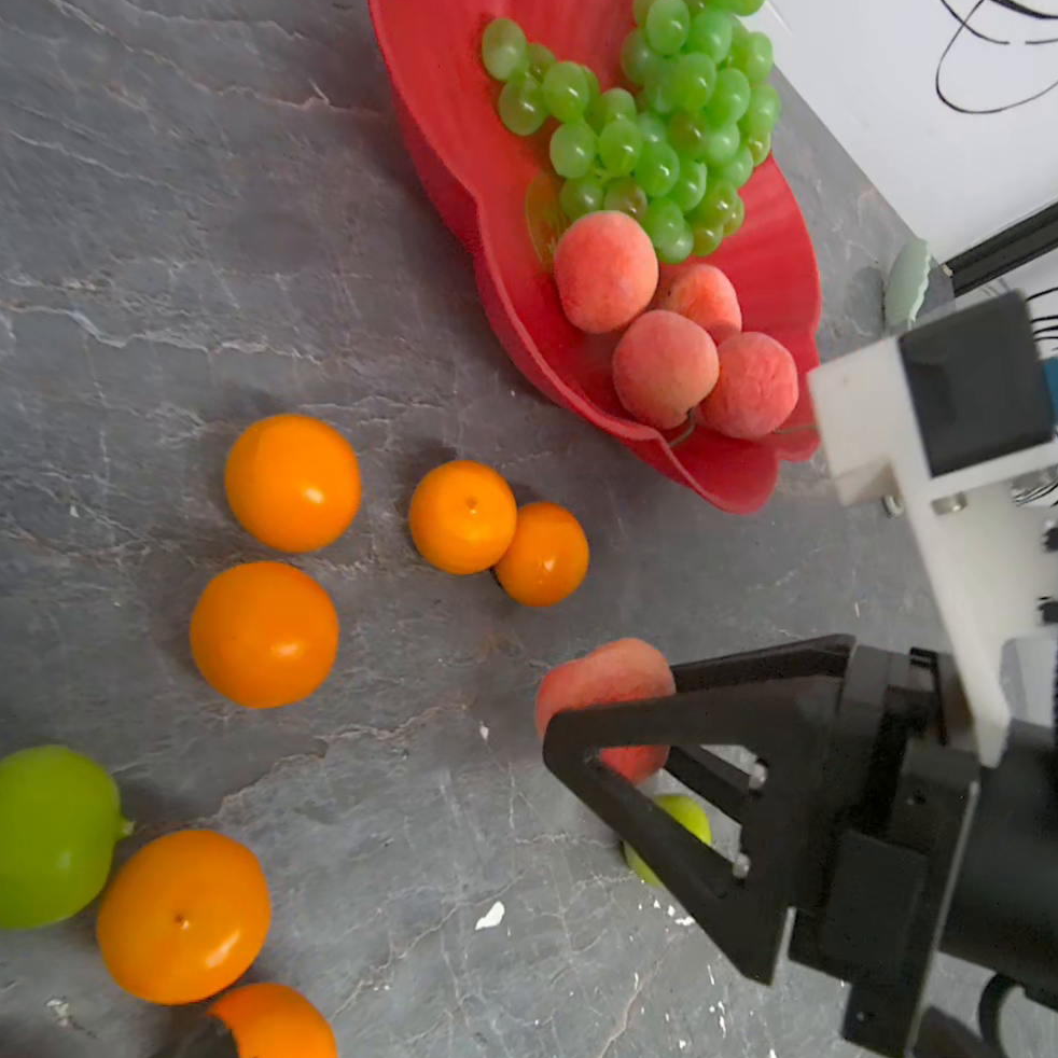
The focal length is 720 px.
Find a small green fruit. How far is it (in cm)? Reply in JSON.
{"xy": [7, 836], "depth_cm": 12.7}
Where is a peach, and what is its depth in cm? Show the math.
Pixel: (602, 253)
Endpoints: (556, 283), (656, 258)
Size in the image = √((656 − 556)² + (283 − 258)²) = 103 px
True size ≈ 4.0 cm
Depth = focal length × true size ÷ size in the image = 720 × 4.0 ÷ 103 = 28.0 cm
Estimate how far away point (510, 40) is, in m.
0.278
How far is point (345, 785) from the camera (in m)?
0.200
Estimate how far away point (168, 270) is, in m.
0.192
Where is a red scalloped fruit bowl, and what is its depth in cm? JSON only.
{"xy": [437, 73], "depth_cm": 25.6}
